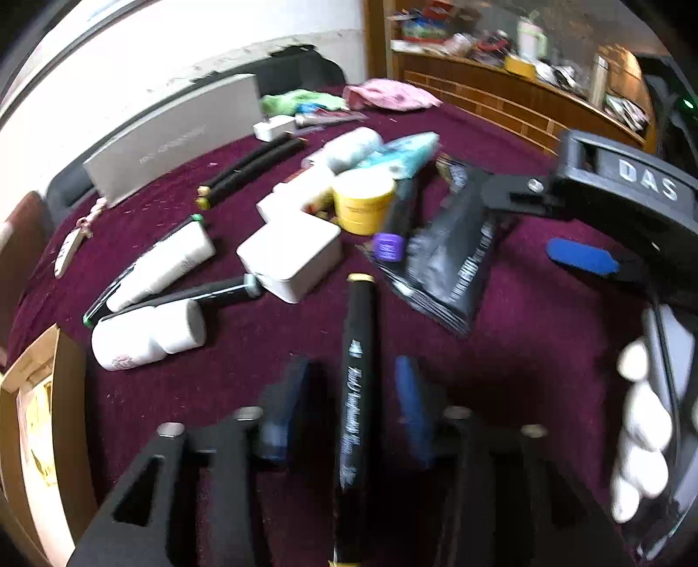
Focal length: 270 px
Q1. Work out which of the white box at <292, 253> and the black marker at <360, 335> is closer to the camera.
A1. black marker

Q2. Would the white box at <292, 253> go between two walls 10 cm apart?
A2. Yes.

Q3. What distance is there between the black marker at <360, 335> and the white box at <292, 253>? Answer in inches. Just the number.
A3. 2.4

